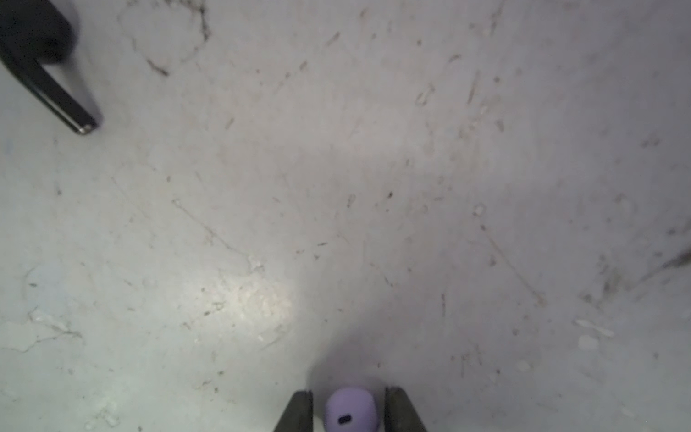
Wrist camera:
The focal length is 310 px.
z offset the surface at (x=36, y=379) from the surface at (x=616, y=99) (cm) = 3
the surface at (x=392, y=116) distance from the surface at (x=36, y=379) (cm) = 15
lens-to-surface at (x=392, y=116) distance (cm) = 8
the surface at (x=309, y=221) distance from lens (cm) = 9
measured depth of the surface at (x=441, y=135) (cm) = 8
range to the surface at (x=388, y=175) (cm) = 8
the surface at (x=487, y=67) camera depth (cm) = 8
